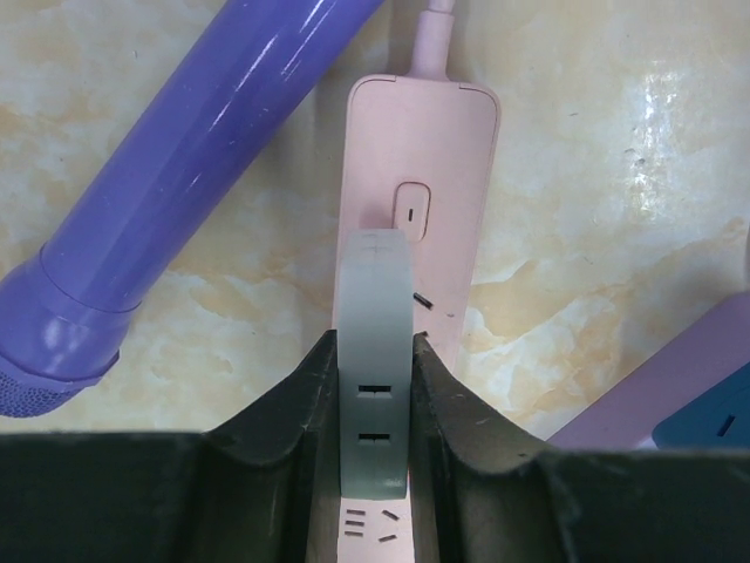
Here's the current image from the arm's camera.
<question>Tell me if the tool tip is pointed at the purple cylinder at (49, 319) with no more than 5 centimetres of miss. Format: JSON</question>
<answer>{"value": false}</answer>
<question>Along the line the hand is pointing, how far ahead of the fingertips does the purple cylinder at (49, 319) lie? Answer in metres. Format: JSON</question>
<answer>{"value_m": 0.013}</answer>
